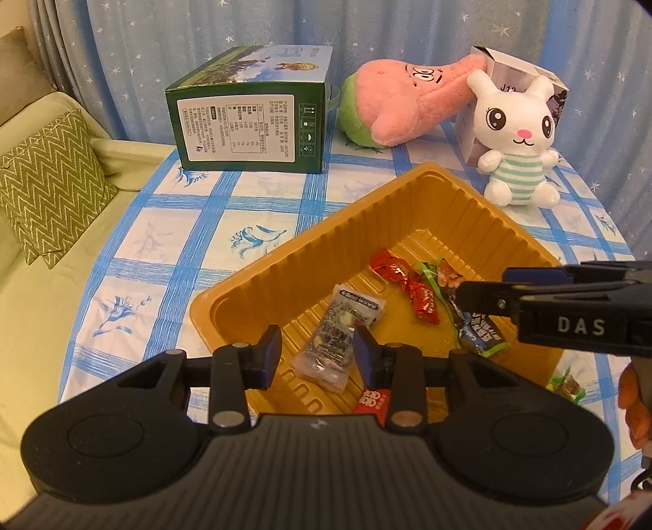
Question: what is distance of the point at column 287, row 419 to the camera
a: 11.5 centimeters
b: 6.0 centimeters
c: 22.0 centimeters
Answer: b: 6.0 centimeters

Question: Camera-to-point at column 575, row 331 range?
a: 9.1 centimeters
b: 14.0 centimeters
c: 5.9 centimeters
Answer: a: 9.1 centimeters

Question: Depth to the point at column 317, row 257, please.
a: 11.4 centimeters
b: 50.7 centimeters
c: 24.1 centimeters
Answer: c: 24.1 centimeters

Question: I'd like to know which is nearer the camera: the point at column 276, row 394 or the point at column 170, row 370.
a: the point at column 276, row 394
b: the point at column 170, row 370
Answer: b: the point at column 170, row 370

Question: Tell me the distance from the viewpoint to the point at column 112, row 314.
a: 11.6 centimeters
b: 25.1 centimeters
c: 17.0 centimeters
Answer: b: 25.1 centimeters

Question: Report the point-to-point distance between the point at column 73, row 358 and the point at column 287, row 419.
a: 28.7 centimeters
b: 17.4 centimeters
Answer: a: 28.7 centimeters

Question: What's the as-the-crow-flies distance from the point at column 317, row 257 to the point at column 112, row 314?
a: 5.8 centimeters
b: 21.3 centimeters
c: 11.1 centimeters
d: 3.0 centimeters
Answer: b: 21.3 centimeters

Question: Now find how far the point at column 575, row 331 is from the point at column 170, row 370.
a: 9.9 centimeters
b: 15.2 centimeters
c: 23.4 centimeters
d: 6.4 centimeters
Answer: b: 15.2 centimeters

